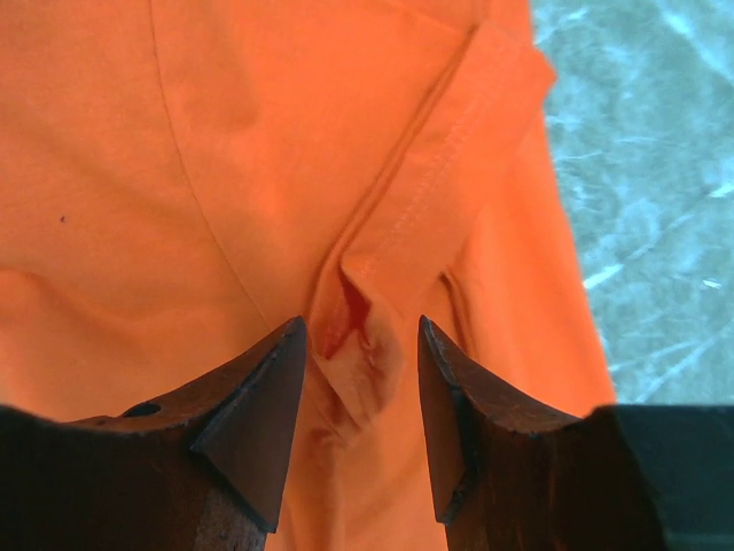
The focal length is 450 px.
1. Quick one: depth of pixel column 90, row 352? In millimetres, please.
Maybe 144 millimetres.
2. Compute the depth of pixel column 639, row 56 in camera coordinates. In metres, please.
It's about 0.222 metres away.
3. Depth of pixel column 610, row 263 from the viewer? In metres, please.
Around 0.247 metres.
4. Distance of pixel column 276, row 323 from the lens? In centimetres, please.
About 16.7 centimetres from the camera.
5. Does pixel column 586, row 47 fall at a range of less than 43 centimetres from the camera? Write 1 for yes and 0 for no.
1
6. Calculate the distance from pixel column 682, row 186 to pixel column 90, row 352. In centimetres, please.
roughly 30.1 centimetres
